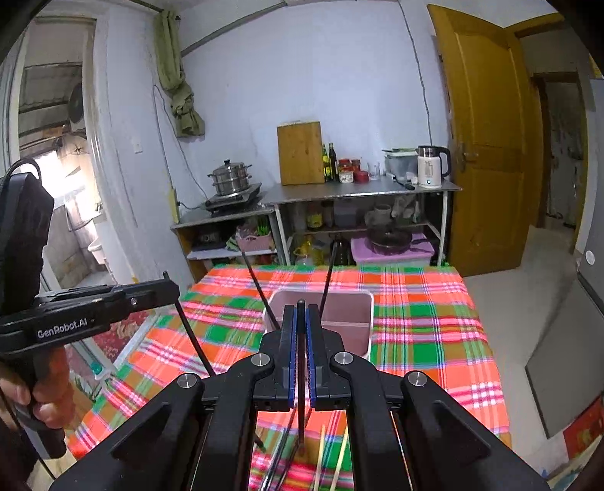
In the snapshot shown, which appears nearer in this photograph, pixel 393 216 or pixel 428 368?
pixel 428 368

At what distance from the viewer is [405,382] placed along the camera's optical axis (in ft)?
0.20

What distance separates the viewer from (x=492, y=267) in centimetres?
144.0

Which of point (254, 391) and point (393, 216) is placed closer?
point (254, 391)

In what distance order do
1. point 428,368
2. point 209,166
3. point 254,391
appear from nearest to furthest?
point 254,391
point 428,368
point 209,166

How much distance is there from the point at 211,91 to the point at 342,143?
1103 mm

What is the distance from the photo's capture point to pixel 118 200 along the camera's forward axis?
41.45 inches

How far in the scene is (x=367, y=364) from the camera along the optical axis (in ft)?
0.24

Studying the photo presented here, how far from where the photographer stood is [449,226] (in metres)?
1.41

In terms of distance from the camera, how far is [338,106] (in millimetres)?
1452

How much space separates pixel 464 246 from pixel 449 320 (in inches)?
52.50

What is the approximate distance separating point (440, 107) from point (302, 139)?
3.583ft

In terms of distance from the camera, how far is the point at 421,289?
1.676 feet

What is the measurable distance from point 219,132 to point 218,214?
0.72 metres

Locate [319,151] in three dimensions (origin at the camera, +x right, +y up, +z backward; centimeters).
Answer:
(12.1, 65.4, -155.4)

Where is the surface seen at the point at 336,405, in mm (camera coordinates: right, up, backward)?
(11, -52, -64)

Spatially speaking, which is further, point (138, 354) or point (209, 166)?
point (209, 166)

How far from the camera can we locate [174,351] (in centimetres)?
43.2

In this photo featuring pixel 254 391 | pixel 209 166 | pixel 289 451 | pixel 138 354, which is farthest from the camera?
pixel 209 166

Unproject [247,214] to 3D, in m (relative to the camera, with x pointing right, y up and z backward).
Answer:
(-0.314, 0.183, -1.343)

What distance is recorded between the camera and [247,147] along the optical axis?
1663 millimetres

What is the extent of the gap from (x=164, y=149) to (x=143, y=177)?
280 millimetres

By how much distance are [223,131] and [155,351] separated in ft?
5.44
